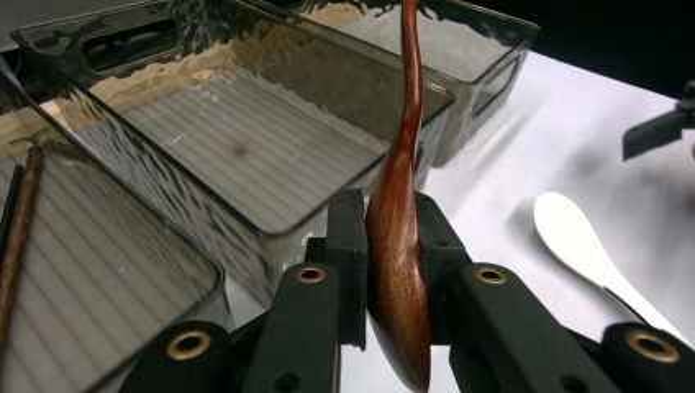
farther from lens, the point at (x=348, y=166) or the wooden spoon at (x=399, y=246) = point at (x=348, y=166)
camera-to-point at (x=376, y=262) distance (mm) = 81
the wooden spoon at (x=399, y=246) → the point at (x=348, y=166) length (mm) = 201
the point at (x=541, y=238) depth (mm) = 230
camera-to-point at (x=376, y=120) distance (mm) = 284
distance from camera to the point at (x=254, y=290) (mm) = 189
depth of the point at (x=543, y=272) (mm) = 229
